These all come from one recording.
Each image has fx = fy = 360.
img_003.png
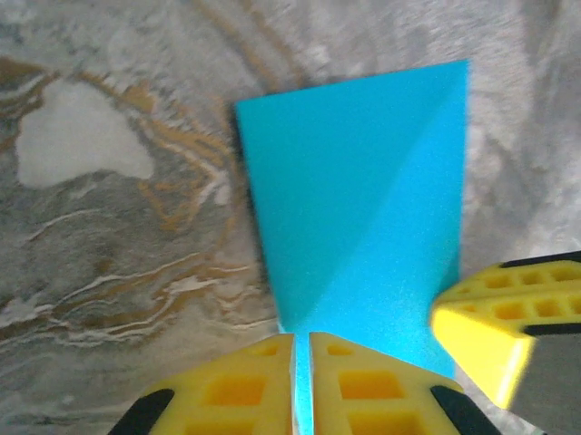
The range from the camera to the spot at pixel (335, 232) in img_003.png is 4.1 in.
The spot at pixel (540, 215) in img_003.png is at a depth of 8.3 in.
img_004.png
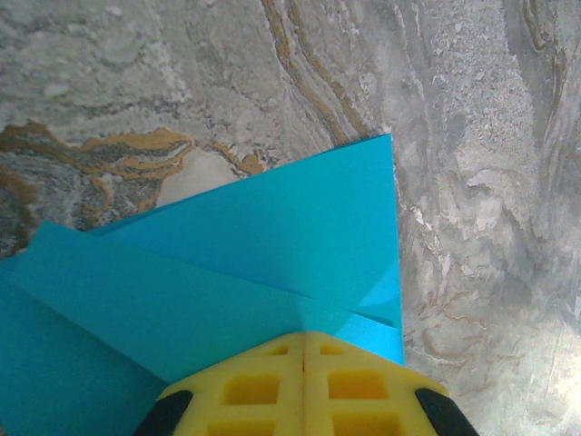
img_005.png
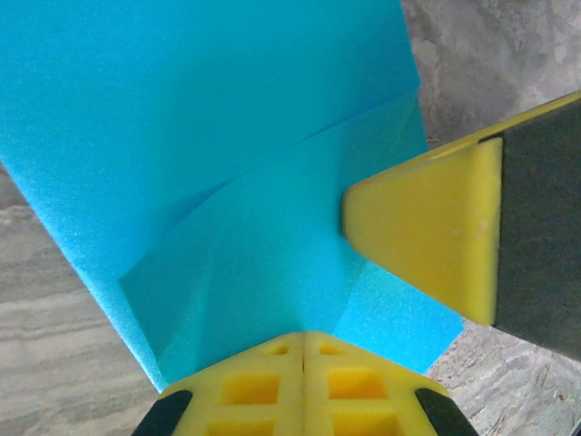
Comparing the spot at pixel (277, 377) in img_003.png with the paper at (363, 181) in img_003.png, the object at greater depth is the paper at (363, 181) in img_003.png.
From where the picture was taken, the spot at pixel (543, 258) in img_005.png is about 2.4 in away.
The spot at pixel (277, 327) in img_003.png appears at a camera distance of 4.0 in.
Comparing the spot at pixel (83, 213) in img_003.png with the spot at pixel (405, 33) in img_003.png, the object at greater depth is the spot at pixel (405, 33) in img_003.png.
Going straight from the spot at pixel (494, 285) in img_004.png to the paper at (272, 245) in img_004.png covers 5.6 in.
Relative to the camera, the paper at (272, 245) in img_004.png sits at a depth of 3.2 in.
